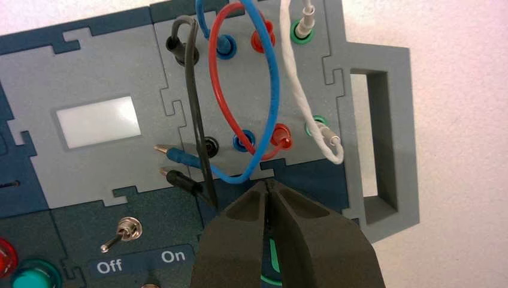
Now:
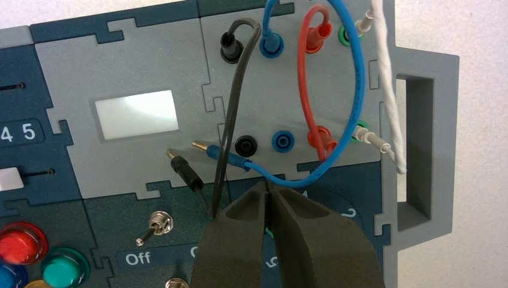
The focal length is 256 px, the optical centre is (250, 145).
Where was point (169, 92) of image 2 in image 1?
[128, 98]
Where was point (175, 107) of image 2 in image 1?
[136, 112]
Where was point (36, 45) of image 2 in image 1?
out of view
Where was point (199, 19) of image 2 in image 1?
[153, 25]
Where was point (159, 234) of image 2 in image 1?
[128, 240]
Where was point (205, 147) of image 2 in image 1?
[166, 150]
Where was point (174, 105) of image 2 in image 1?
[135, 111]
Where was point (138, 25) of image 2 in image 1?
[93, 34]
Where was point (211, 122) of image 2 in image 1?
[172, 126]
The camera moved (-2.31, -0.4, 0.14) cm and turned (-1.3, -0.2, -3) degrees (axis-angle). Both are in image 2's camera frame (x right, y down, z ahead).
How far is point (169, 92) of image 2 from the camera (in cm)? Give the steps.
In image 1: (128, 98)
Lens distortion: small
With the camera's turn undone = (128, 98) rotated by (1.3, 0.2, 3) degrees = (131, 86)
Shift in x = 131 − 169 = -38 px
Pixels from centre = 131 − 250 = -119 px
Depth = (focal length × move right − pixels from centre × move ahead) / shift = (256 × (-2.31) − (-119) × 0.14) / (-38) = (-591.36 − (-16.66)) / (-38) = -574.7 / (-38) = 15.1 cm
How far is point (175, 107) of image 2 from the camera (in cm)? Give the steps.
In image 1: (136, 112)
Lens distortion: small
With the camera's turn undone = (136, 112) rotated by (1.3, 0.2, 3) degrees = (139, 100)
Shift in x = 139 − 175 = -36 px
Pixels from centre = 139 − 250 = -111 px
Depth = (focal length × move right − pixels from centre × move ahead) / shift = (256 × (-2.31) − (-111) × 0.14) / (-36) = (-591.36 − (-15.54)) / (-36) = -575.82 / (-36) = 16.0 cm
